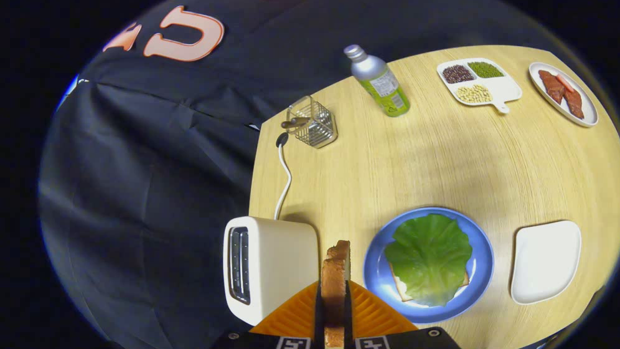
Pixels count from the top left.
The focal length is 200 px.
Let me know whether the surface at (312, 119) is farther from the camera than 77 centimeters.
no
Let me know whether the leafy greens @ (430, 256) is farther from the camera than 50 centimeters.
no
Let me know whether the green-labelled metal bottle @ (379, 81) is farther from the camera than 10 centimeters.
yes
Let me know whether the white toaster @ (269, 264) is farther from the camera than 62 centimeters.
no
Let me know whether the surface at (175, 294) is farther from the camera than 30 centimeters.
yes
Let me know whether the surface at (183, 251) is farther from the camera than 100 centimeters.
no
